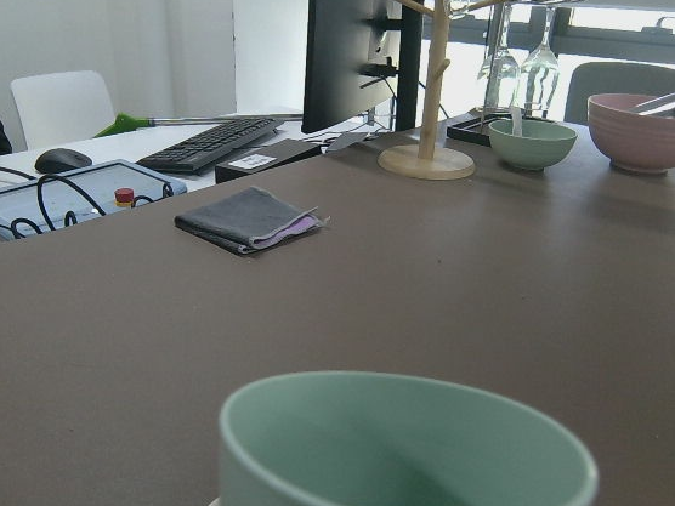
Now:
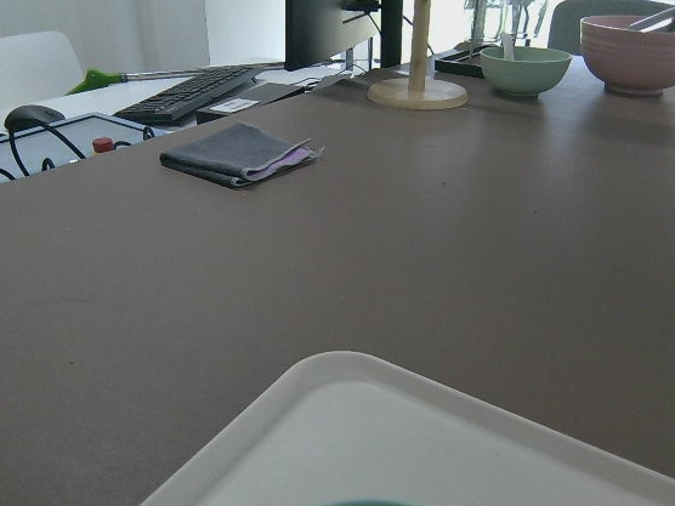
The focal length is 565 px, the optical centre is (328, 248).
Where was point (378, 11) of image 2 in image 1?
[395, 76]
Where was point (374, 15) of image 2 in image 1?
[391, 80]
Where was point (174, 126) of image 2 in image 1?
[194, 176]
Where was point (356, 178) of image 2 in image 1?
[357, 251]
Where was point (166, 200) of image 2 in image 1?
[176, 265]
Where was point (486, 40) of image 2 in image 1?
[498, 109]
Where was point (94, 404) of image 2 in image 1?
[87, 475]
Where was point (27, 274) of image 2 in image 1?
[39, 336]
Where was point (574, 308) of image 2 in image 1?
[549, 404]
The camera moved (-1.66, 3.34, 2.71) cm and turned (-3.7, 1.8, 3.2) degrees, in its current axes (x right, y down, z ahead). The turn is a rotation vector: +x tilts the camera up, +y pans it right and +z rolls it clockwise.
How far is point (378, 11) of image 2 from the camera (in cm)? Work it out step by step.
Same point in image 1: (395, 76)
Lens distortion: small
Corrected for the turn = (395, 76) rotated by (3.7, -1.8, -3.2) degrees = (367, 33)
Disparity in y = 33 - 11 = 22 px
Pixels from centre = 33 - 248 = -215 px
Depth = (focal length × move down - pixels from centre × move ahead) / disparity = (565 × 3.34 - (-215) × 2.71) / 22 = (1887.1 - (-582.65)) / 22 = 2469.75 / 22 = 112.3 cm
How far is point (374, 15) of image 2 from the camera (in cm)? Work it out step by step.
Same point in image 1: (391, 80)
Lens distortion: small
Corrected for the turn = (391, 80) rotated by (3.7, -1.8, -3.2) degrees = (364, 37)
Disparity in y = 37 - 15 = 22 px
Pixels from centre = 37 - 248 = -211 px
Depth = (focal length × move down - pixels from centre × move ahead) / disparity = (565 × 3.34 - (-211) × 2.71) / 22 = (1887.1 - (-571.81)) / 22 = 2458.91 / 22 = 111.8 cm
